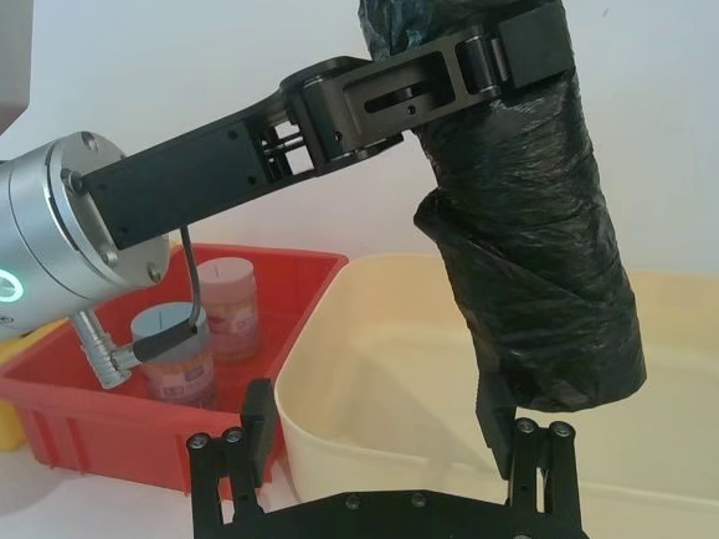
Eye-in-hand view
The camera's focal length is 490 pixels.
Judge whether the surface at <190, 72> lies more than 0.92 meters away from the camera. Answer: no
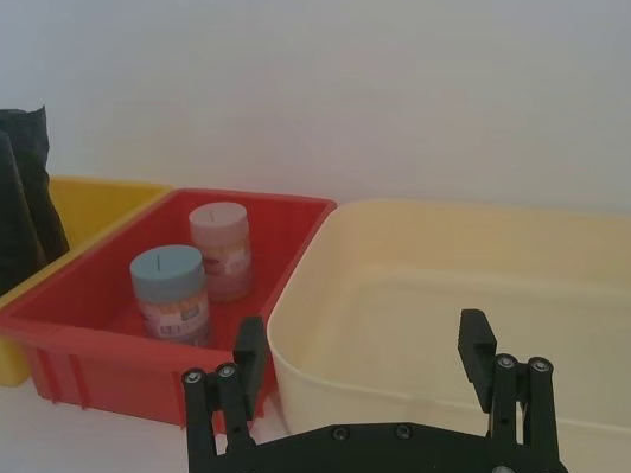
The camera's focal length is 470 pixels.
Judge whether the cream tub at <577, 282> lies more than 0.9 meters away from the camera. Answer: no
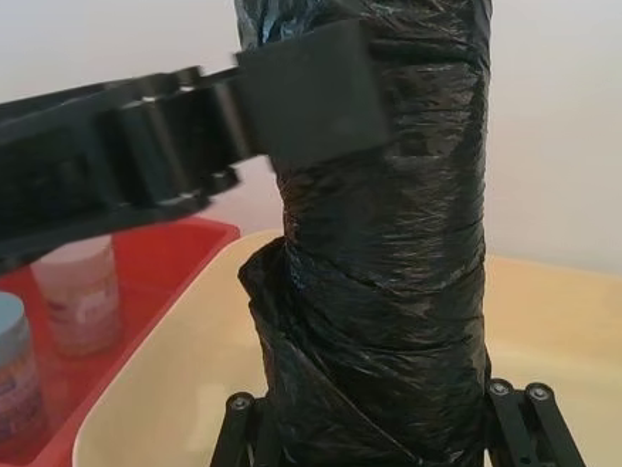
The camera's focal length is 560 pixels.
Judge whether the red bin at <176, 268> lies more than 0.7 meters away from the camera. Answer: no
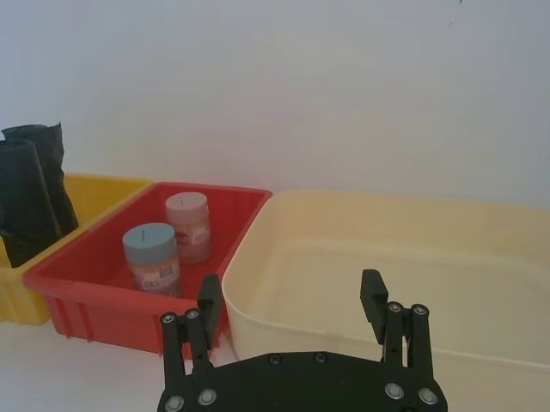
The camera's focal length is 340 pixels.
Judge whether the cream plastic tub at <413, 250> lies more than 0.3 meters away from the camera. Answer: yes
